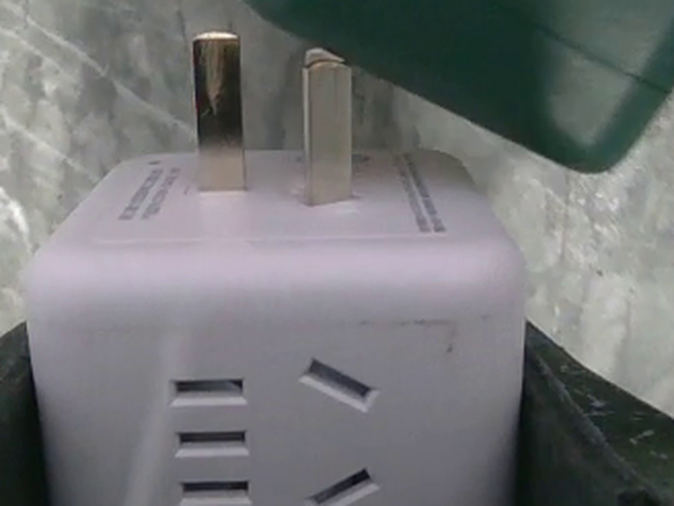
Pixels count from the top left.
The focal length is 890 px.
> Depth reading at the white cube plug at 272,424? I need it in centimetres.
9.9 cm
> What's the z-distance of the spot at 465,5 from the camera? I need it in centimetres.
10.1 cm
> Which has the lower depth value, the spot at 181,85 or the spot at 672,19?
the spot at 672,19
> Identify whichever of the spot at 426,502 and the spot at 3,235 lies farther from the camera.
the spot at 3,235
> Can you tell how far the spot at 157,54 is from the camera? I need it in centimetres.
16.2 cm
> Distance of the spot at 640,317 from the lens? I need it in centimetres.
18.8 cm
